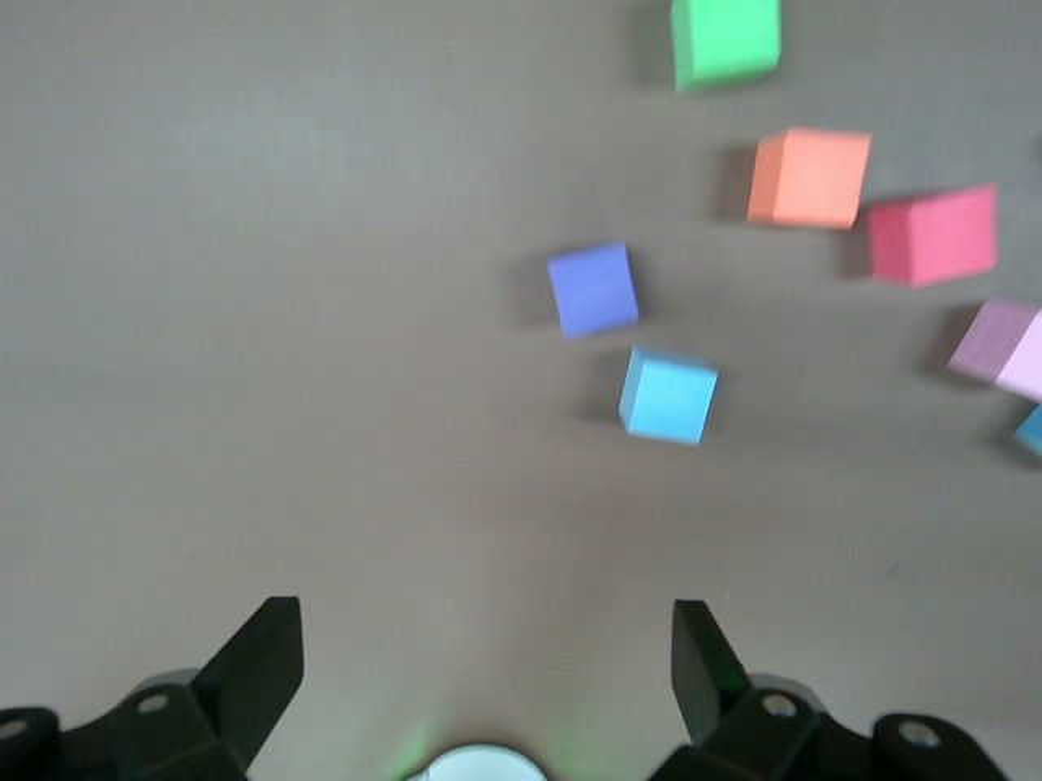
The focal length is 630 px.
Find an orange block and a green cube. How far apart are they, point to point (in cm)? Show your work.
Orange block: pixel (808, 176), depth ≈ 46.1 cm
Green cube: pixel (725, 41), depth ≈ 43.5 cm
Gap across the image ≈ 11.0 cm
Depth gap = 46.1 - 43.5 = 2.6 cm
Total distance = sqrt(gap across the image^2 + depth gap^2) = sqrt(11.0^2 + 2.6^2) = 11.3 cm
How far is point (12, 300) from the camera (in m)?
0.552
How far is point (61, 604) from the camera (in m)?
0.638
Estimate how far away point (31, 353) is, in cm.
56.5
